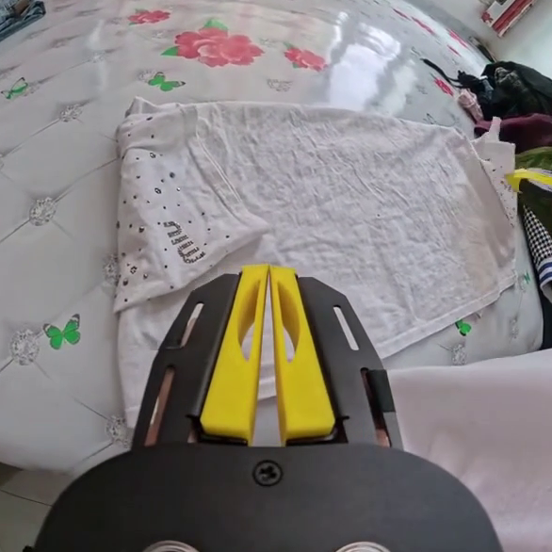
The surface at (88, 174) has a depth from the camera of 239 mm.
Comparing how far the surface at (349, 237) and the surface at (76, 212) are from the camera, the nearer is the surface at (76, 212).
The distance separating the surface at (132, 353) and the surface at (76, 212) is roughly 160 mm.
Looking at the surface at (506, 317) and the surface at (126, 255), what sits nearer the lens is the surface at (126, 255).
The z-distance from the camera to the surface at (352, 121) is 369 mm.
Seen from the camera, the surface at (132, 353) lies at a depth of 205 mm.
